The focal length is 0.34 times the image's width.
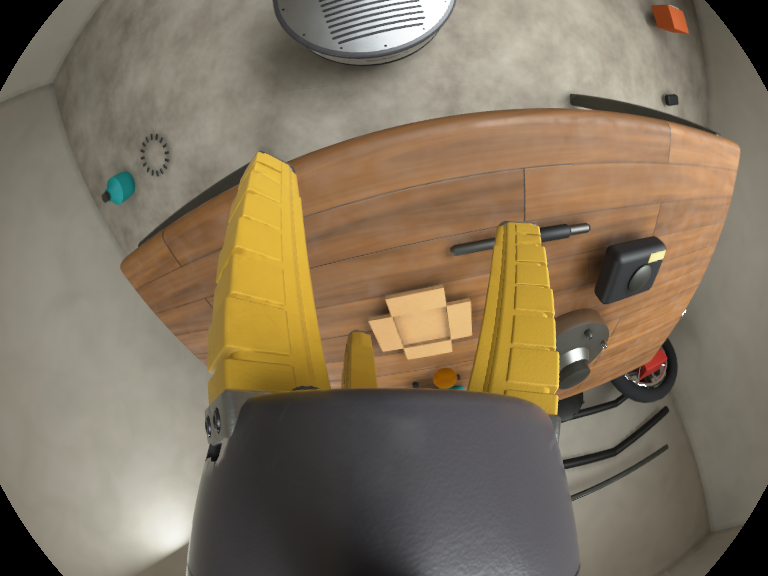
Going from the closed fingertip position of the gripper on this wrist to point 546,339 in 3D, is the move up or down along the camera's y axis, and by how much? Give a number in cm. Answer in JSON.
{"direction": "down", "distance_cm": 3.2}

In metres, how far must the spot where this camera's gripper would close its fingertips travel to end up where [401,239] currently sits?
0.22

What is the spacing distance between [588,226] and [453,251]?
0.729ft

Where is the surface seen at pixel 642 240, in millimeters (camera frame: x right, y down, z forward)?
(438, -80, 279)

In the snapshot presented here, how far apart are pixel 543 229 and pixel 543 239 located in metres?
0.01

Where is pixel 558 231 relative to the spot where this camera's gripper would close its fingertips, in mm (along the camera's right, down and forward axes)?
(249, -64, 173)

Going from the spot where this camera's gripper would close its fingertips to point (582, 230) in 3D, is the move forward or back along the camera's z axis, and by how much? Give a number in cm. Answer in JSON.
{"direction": "forward", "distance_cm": 16.8}

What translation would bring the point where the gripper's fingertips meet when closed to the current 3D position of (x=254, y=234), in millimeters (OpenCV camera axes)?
(-34, 3, -74)

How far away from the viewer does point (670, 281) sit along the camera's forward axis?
0.39 m

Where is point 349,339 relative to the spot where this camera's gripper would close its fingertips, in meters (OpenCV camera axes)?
(-0.022, 0.050, 0.029)

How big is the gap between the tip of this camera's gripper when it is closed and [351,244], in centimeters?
22.7

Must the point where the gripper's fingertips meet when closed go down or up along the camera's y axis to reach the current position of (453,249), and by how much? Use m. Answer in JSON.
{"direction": "up", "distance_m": 0.036}

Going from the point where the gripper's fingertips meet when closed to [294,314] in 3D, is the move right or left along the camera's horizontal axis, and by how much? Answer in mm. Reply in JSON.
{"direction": "left", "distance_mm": 21}

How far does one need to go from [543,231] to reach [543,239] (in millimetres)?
11

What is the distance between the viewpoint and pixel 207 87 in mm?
711

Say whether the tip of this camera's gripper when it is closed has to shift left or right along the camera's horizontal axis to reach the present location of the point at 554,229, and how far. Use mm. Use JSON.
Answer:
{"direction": "right", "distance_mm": 243}

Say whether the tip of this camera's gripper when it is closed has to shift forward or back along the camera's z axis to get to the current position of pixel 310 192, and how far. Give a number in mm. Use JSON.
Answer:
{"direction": "forward", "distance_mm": 167}

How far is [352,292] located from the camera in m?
0.41

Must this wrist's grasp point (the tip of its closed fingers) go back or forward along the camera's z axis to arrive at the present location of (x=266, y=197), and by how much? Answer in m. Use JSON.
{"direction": "back", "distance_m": 0.061}

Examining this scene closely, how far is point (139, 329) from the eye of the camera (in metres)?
1.31
